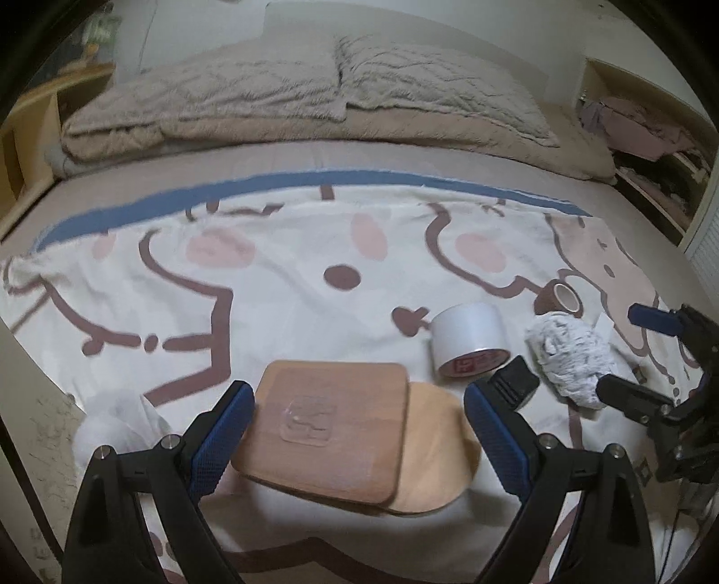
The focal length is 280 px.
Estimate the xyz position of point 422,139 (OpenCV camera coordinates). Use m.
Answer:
(0.143, -0.368, 0.511)

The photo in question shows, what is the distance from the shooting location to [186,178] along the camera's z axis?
32.4 cm

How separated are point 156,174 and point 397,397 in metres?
0.50

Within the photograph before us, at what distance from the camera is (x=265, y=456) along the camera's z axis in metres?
0.10

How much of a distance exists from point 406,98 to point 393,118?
69 millimetres

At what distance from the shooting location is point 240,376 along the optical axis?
14.0 cm

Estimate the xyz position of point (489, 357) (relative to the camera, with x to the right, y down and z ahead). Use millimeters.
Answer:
(69, 26, 130)

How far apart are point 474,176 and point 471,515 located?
0.48 meters

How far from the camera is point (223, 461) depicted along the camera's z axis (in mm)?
77

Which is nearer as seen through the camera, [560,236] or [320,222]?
[320,222]

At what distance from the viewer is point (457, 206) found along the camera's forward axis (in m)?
0.24

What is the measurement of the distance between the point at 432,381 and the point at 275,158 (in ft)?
1.32

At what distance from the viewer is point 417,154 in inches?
18.29

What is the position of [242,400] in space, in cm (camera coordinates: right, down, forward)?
(-4.6, 3.7, 10.0)

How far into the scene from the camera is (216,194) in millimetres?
243

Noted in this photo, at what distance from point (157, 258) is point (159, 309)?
0.06 metres

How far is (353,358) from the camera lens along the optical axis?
0.503 feet

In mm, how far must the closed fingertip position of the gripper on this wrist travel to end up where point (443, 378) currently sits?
54

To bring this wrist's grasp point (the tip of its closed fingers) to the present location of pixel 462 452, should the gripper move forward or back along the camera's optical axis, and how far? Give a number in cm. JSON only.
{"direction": "back", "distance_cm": 2.2}

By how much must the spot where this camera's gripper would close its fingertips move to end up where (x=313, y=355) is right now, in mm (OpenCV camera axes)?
(-24, -8, 22)

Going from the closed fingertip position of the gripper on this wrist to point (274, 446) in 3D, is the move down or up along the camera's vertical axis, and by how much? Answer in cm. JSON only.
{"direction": "down", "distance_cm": 2.4}

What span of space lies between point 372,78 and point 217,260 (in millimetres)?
547

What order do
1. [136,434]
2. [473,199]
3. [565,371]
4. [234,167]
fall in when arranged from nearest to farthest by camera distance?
[136,434], [565,371], [473,199], [234,167]

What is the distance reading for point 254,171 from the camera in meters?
0.34

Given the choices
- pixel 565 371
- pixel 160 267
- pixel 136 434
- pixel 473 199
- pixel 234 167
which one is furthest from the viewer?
pixel 234 167

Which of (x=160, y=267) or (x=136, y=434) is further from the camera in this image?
(x=160, y=267)

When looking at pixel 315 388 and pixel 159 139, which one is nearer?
pixel 315 388
